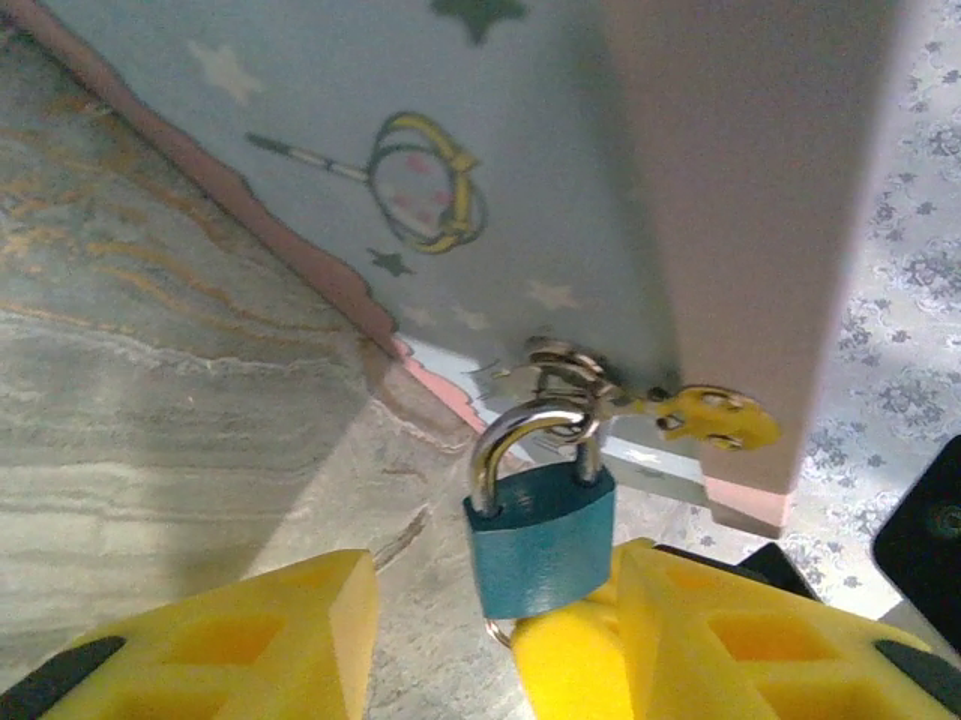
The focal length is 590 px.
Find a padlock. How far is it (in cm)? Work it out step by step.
Location: (541, 537)
Endpoints: (467, 517), (614, 496)
Size in pixels = √((614 - 467)² + (517 - 496)²) = 148 px
Actual size ≈ 2.4 cm
Distance = focal length × actual size / size in pixels = 590 × 2.4 / 148 = 9.6 cm
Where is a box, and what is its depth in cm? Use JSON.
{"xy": [451, 135], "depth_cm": 4.4}
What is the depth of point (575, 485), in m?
0.095
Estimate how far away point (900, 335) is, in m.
0.530
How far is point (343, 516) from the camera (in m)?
0.115
